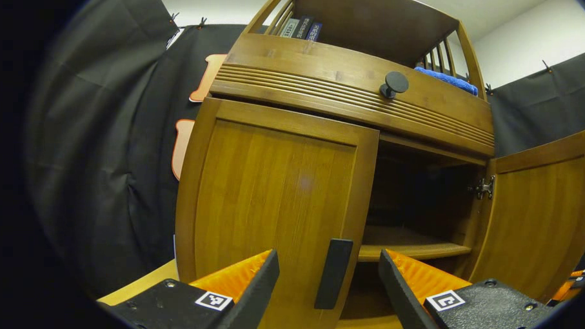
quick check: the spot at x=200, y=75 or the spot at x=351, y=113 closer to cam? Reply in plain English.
The closer one is the spot at x=351, y=113.
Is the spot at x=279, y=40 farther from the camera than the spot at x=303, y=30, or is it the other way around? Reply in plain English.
That would be the spot at x=303, y=30.
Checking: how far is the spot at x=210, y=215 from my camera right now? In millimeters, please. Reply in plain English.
I'd say 269 millimeters.
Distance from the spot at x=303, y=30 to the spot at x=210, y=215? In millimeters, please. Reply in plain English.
approx 600 millimeters
